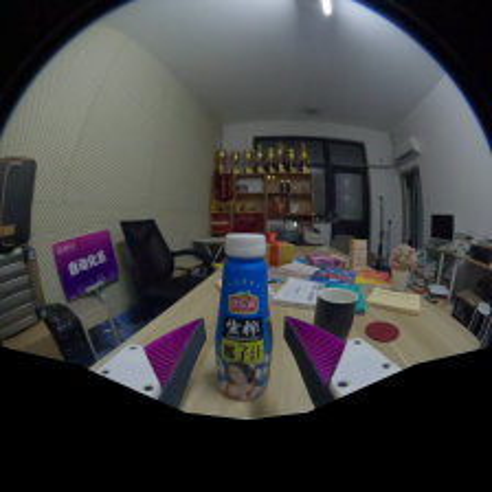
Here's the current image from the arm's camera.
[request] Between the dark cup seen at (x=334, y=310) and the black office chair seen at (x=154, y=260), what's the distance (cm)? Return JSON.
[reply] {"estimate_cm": 143.1}
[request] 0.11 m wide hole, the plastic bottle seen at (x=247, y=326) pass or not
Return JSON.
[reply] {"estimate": true}
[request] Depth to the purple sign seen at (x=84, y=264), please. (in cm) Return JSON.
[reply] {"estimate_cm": 94.5}
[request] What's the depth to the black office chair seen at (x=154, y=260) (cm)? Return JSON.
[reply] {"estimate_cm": 140.9}
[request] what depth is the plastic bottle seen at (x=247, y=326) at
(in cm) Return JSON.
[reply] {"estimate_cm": 17.8}
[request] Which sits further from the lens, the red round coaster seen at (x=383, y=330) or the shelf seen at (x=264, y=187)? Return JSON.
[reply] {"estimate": "shelf"}
